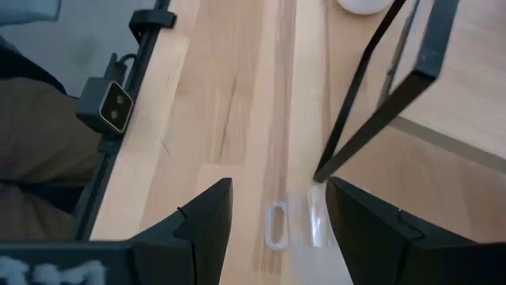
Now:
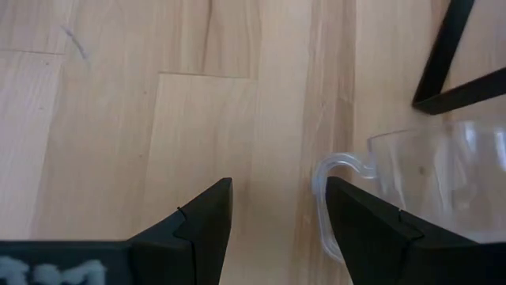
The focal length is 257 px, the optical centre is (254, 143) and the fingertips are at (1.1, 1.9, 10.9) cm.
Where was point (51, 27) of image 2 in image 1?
[155, 140]
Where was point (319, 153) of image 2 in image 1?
[269, 201]
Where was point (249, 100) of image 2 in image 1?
[239, 175]
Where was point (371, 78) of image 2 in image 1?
[295, 165]
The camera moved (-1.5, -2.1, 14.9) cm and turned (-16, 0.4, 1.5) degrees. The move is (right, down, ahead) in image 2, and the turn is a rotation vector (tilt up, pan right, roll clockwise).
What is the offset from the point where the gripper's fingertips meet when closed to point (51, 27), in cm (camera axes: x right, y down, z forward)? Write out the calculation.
Same point in image 1: (155, 140)
Lens distortion: small
With the camera's turn undone = (155, 140) rotated by (16, -0.4, -1.5) degrees = (148, 69)
Shift in x = 148 - 51 = 97 px
Pixels from centre = 148 - 254 = -106 px
Depth = (focal length * move right - pixels from centre * move ahead) / shift = (257 * (-1.5) - (-106) * 14.9) / 97 = (-385.5 - (-1579.4)) / 97 = 1193.9 / 97 = 12.3 cm
Right of the camera ≈ -9.9 cm
Down from the camera ≈ -5.6 cm
From the fingertips = (right, down, depth) - fingertips = (-9.9, -5.6, 12.3) - (1.1, 1.9, 10.9) = (-11.0, -7.5, 1.4) cm
Between the fingers? no
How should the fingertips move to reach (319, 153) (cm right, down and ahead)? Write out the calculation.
Same point in image 1: (269, 201)
Lens distortion: small
With the camera's turn undone = (269, 201) rotated by (16, -0.4, -1.5) degrees = (267, 128)
Shift in x = 267 - 319 = -52 px
Pixels from centre = 267 - 254 = 13 px
Depth = (focal length * move right - pixels from centre * move ahead) / shift = (257 * (-1.5) - 13 * 14.9) / (-52) = (-385.5 - 193.7) / (-52) = -579.2 / (-52) = 11.1 cm
Right of the camera = (x - centre x) * depth / focal length = (319 - 254) * 11.1 / 257 = 2.8 cm
Down from the camera = (y - centre y) * depth / focal length = (153 - 143) * 11.1 / 257 = 0.4 cm
From the fingertips = (right, down, depth) - fingertips = (2.8, 0.4, 11.1) - (1.1, 1.9, 10.9) = (1.7, -1.5, 0.2) cm
Between the fingers? maybe
